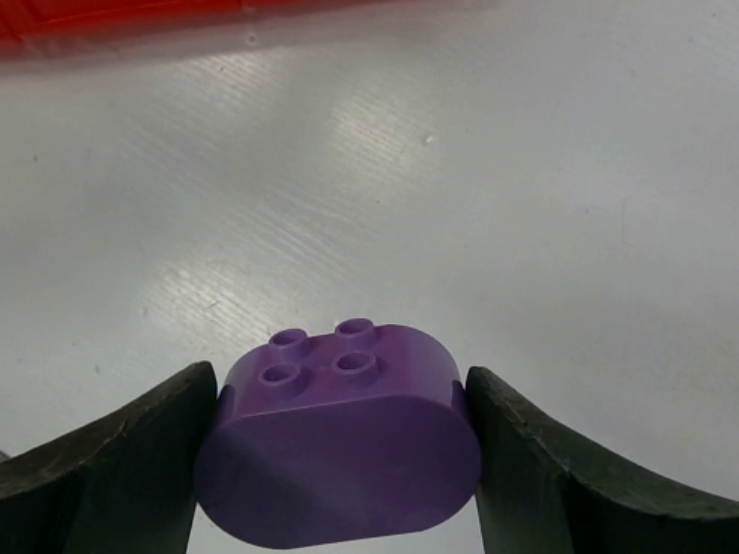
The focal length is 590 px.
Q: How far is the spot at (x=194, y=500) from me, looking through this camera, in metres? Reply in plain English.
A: The range from the camera to the spot at (x=194, y=500) is 0.126 metres.
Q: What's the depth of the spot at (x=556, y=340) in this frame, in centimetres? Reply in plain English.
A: The spot at (x=556, y=340) lies at roughly 30.1 centimetres from the camera.
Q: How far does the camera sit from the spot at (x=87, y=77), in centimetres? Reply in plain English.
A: The range from the camera to the spot at (x=87, y=77) is 33.1 centimetres.
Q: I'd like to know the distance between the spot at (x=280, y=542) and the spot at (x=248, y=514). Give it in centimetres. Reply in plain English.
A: Between the spot at (x=280, y=542) and the spot at (x=248, y=514), the distance is 1.1 centimetres.
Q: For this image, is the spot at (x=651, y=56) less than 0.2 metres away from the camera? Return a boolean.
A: False
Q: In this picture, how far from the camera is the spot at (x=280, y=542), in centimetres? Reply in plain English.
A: The spot at (x=280, y=542) is at a depth of 13.3 centimetres.
